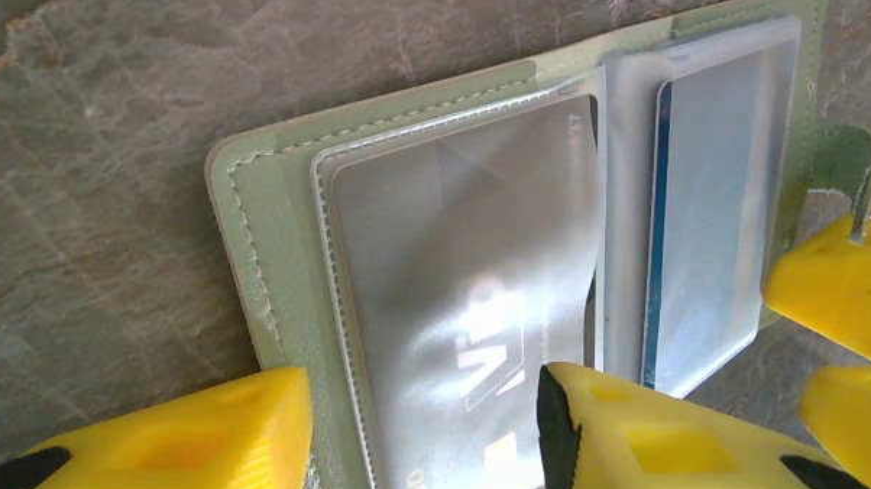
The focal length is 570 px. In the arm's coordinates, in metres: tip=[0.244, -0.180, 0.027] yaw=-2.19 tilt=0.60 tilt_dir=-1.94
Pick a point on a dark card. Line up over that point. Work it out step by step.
Dark card: pixel (482, 329)
Spot straight below the gripper: (398, 368)
Error right in the picture ≈ 0.017 m
Error up in the picture ≈ 0.002 m
Picture right, in the arm's axes = (cos(yaw), sin(yaw)) = (cos(-2.19), sin(-2.19)) = (-0.580, -0.814)
Picture up, in the arm's axes = (-sin(yaw), cos(yaw)) = (0.814, -0.580)
Move = error right * picture right + error up * picture up = 0.017 * (-0.580, -0.814) + 0.002 * (0.814, -0.580) = (-0.008, -0.015) m
Target = tip + move = (0.244, -0.180) + (-0.008, -0.015) = (0.236, -0.195) m
Length of the move = sqrt((-0.008)^2 + (-0.015)^2) = 0.017 m
Already lined up (within 0.02 m)? 0.017 < 0.02, so yes
